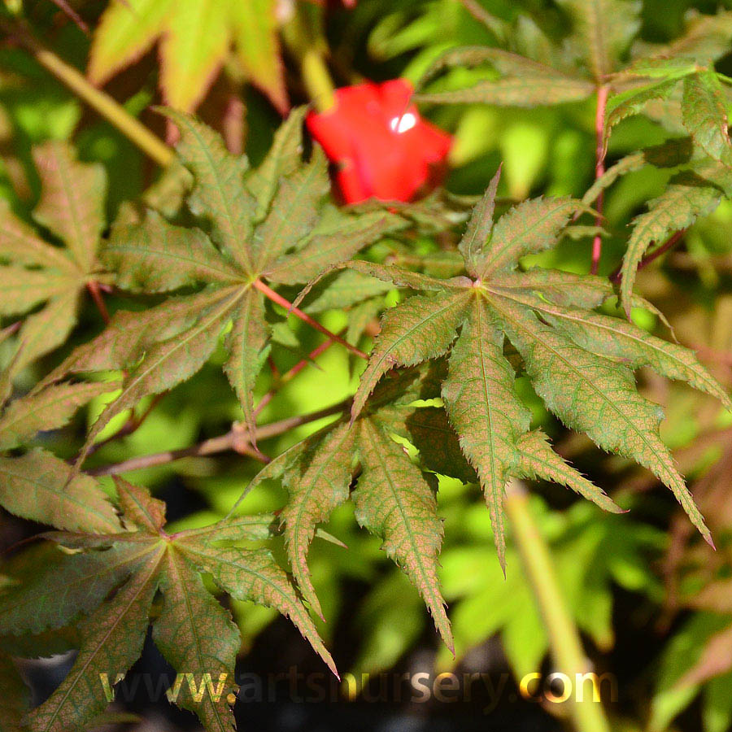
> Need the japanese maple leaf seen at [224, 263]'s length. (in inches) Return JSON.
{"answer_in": 3}
